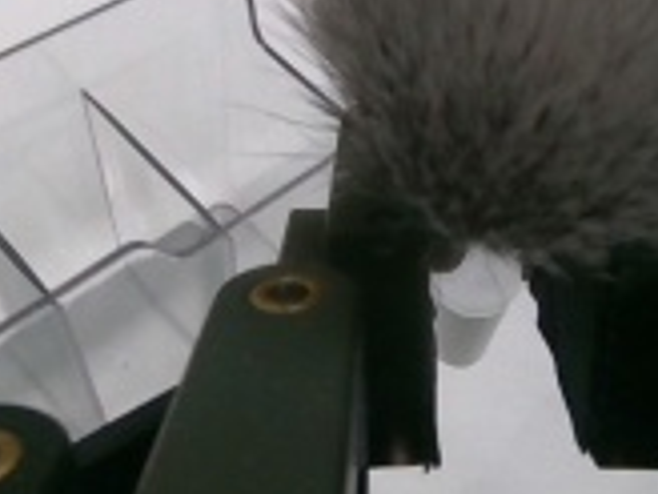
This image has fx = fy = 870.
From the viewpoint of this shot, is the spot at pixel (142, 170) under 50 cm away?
yes
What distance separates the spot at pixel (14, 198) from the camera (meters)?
0.241 m
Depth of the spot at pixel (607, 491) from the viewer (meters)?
0.255 m
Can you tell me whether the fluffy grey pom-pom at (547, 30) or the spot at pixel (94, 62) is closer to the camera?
the fluffy grey pom-pom at (547, 30)
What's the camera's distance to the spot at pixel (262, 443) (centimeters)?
6.3 cm
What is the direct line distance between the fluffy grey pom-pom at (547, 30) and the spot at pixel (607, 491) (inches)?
8.2 in
